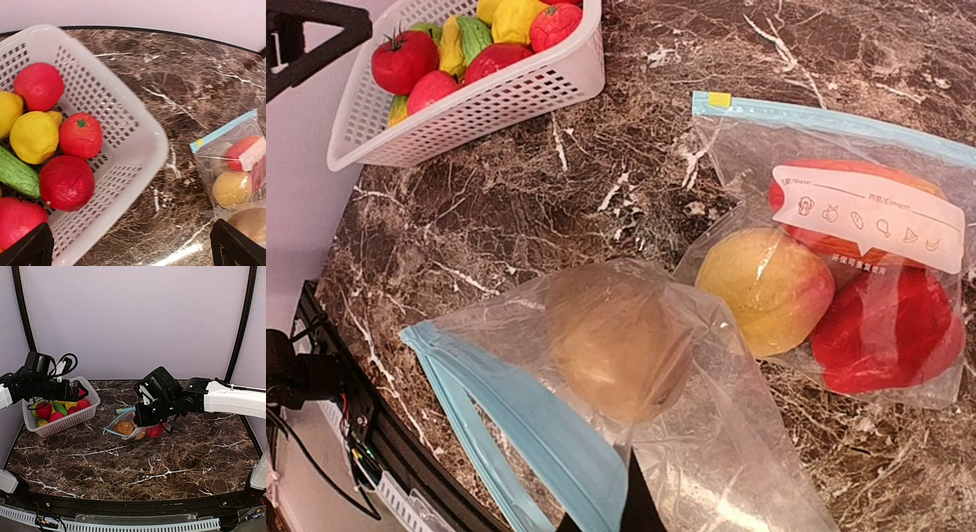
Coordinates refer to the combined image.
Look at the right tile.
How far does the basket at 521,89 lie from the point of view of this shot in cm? Approximately 28.1 centimetres
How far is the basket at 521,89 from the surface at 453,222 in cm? Approximately 16.4 centimetres
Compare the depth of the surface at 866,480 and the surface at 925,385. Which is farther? The surface at 866,480
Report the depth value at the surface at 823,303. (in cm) Approximately 17.8 centimetres
